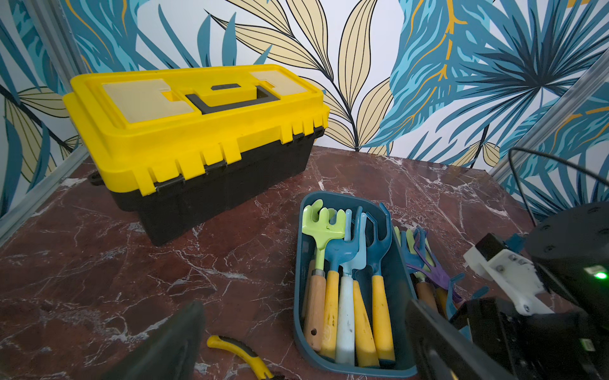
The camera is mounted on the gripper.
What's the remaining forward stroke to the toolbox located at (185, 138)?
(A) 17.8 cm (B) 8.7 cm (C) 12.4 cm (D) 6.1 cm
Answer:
(A) 17.8 cm
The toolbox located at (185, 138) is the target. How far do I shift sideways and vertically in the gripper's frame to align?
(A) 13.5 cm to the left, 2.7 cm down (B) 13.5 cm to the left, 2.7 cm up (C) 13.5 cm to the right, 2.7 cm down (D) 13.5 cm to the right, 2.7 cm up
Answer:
(B) 13.5 cm to the left, 2.7 cm up
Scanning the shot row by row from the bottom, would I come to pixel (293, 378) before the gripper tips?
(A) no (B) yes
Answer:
(B) yes
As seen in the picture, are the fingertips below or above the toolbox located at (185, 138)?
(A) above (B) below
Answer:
(B) below
